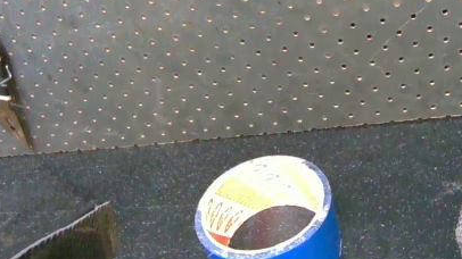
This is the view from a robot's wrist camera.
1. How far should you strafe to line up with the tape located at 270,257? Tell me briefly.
It comes to 1.1 centimetres to the left.
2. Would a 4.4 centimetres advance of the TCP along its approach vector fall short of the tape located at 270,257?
Yes.
